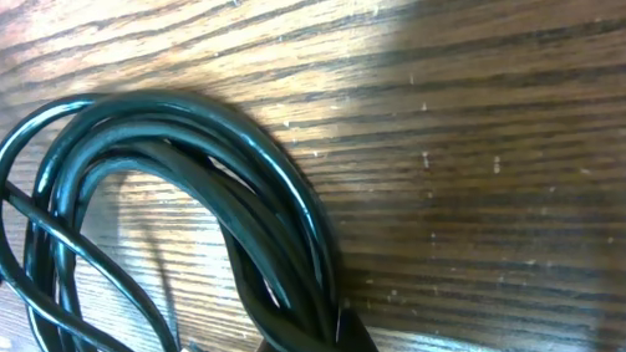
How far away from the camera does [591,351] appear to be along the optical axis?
0.236 ft

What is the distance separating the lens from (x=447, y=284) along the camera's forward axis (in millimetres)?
83

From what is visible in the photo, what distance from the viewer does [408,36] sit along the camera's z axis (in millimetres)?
70

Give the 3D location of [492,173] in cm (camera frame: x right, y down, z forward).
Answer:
(3.2, 0.0, 7.1)

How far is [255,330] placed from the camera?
0.407ft

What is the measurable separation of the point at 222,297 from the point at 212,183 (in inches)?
2.06

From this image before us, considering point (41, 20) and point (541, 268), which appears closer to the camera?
point (541, 268)

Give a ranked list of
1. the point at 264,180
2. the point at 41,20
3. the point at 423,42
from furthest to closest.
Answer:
1. the point at 41,20
2. the point at 264,180
3. the point at 423,42

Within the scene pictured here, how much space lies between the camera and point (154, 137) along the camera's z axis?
0.318ft

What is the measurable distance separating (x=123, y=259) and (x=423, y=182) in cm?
12.0

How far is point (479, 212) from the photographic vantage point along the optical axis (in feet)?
0.243

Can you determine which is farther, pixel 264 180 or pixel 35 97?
pixel 35 97

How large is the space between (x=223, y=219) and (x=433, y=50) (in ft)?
0.178

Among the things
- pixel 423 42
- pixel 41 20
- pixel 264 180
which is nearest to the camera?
pixel 423 42

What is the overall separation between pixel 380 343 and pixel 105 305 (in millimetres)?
124

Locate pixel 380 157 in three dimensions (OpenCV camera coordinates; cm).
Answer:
(1.4, -0.4, 8.1)

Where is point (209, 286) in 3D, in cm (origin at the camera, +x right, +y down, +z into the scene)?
(-3.2, 3.5, 12.9)

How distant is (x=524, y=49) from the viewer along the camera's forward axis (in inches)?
2.42

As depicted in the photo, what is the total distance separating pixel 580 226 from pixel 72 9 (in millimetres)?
134

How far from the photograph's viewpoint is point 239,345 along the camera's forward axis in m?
0.131

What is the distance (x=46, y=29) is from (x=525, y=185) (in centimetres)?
13.8

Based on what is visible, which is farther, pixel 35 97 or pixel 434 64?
pixel 35 97

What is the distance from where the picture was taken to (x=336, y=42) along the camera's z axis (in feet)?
0.255
